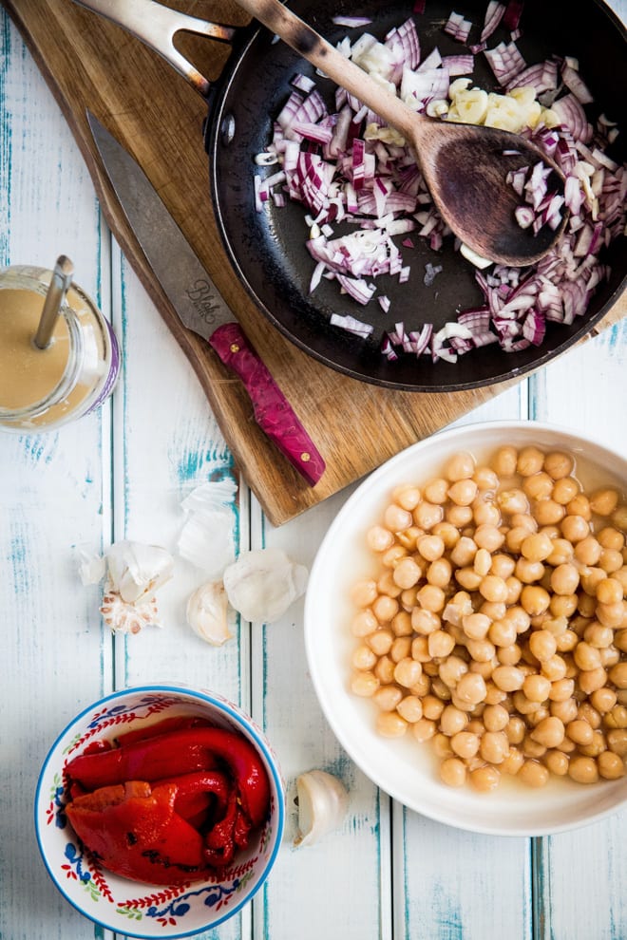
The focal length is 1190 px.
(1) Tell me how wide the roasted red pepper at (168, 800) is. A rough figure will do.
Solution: It's about 3 inches across.
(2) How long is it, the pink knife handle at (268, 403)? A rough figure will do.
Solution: I'd say 4 inches.
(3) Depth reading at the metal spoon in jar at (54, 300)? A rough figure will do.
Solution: 21 inches or so.
